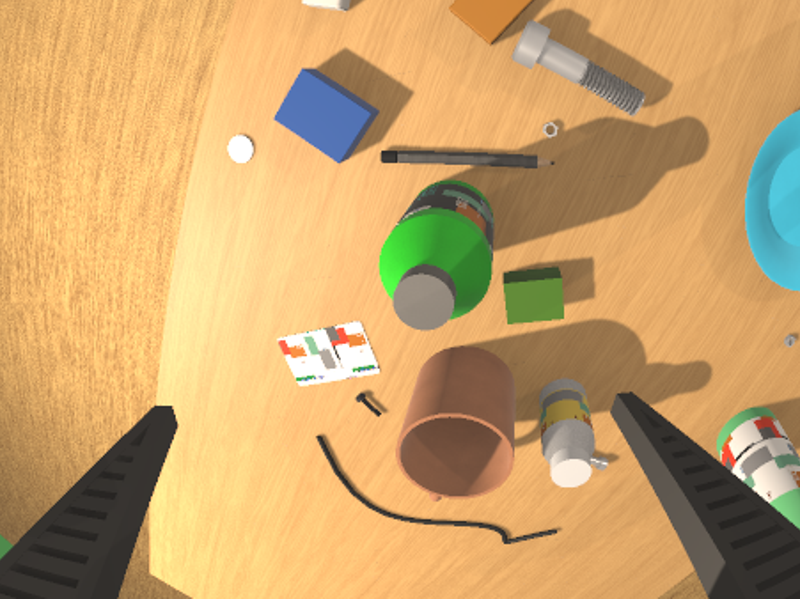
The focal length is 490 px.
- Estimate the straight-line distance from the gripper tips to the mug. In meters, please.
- ~0.324 metres.
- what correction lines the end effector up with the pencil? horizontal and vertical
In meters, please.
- 0.066 metres to the right and 0.010 metres up.
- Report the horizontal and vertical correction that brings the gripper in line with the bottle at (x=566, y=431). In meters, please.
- 0.143 metres to the right and 0.166 metres down.
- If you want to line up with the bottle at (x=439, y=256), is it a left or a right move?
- Right.
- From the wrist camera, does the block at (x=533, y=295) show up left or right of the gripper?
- Right.
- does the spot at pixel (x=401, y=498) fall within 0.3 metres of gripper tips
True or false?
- False.
